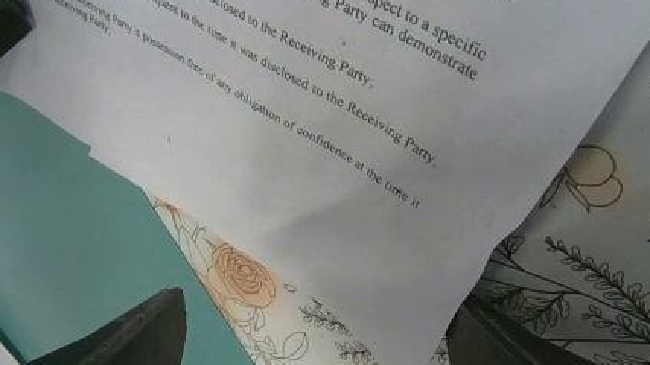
Q: From the tips of the fingers, how far is it to the teal cover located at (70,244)?
A: approximately 16.2 cm
Q: Under 14 cm from my fingertips to the paper located at (347,57)? Write 1 for yes and 0 for no.
A: 1
